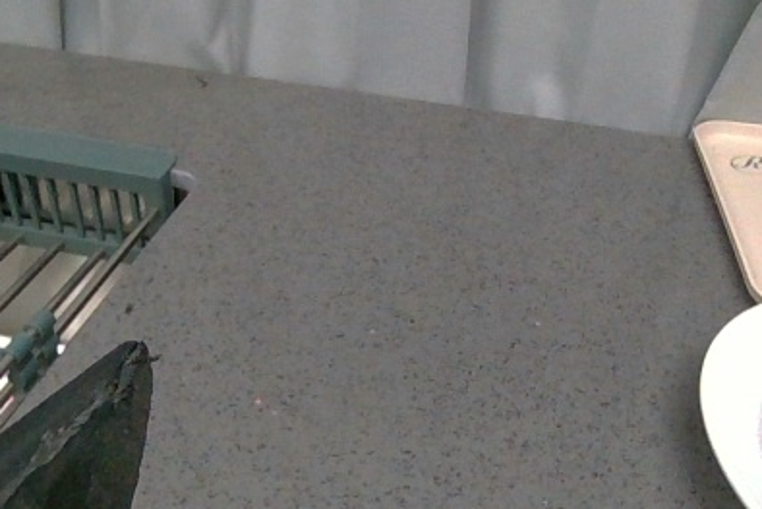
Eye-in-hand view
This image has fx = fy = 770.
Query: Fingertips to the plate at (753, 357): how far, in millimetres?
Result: 352
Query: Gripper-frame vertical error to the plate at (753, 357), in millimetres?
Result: down by 193
